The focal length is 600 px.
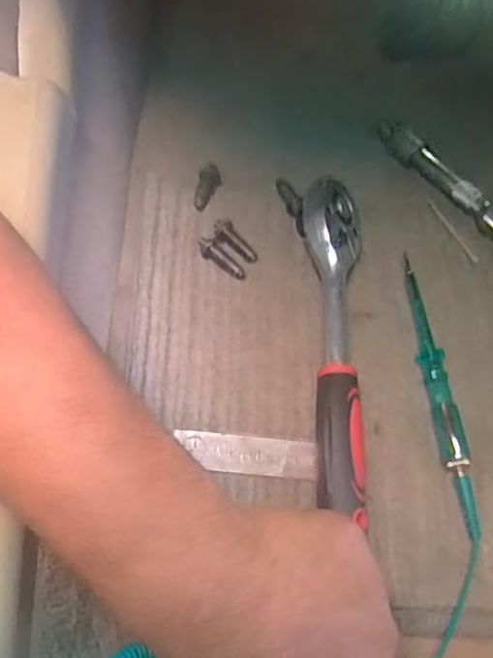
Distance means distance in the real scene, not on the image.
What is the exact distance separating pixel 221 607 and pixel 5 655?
8.8 cm

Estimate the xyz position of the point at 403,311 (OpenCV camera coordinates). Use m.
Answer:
(0.100, -0.009, 0.405)

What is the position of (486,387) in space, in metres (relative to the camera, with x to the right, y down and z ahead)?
(0.147, 0.038, 0.388)

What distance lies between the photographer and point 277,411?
14.53 inches

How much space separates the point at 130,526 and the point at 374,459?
201 mm

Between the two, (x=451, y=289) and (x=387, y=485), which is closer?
(x=387, y=485)

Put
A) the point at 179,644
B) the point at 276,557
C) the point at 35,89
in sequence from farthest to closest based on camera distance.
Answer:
the point at 35,89 > the point at 276,557 > the point at 179,644

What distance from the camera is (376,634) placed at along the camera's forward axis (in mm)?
226

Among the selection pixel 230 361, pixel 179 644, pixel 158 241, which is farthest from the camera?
pixel 158 241

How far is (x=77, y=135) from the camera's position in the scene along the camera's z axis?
361 mm

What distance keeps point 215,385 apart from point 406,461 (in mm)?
123

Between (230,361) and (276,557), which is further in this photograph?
(230,361)

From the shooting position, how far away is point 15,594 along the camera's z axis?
0.722 ft

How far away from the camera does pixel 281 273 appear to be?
1.394 ft

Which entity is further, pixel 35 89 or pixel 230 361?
pixel 230 361

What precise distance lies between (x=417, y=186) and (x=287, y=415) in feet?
0.735

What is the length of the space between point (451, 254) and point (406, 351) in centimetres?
9.1

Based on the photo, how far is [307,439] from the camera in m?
0.365

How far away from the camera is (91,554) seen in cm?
19.2

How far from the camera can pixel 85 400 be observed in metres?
0.201

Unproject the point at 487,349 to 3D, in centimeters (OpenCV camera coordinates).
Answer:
(15.2, 1.5, 40.3)

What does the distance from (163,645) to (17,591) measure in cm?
6.6

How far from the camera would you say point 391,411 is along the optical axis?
1.235ft
